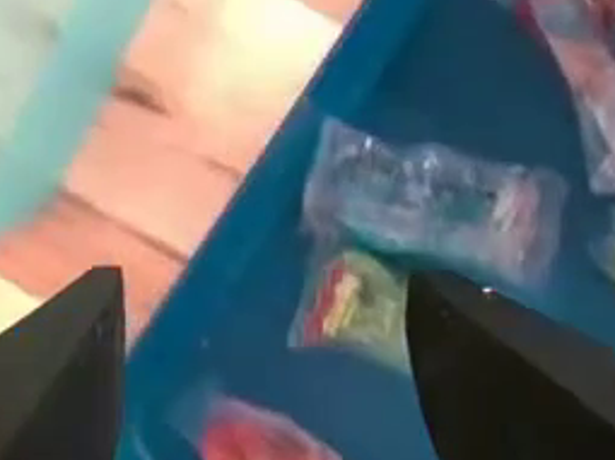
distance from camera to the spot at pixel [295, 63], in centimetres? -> 24.3 centimetres
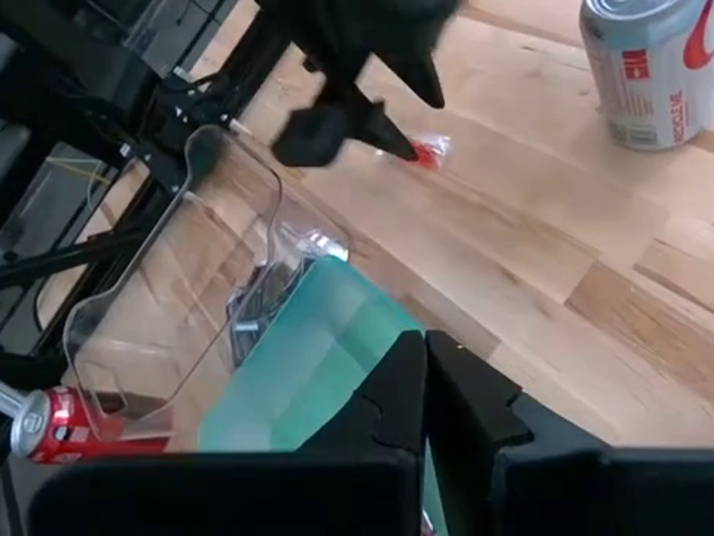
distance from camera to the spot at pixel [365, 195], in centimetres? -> 45.6 centimetres
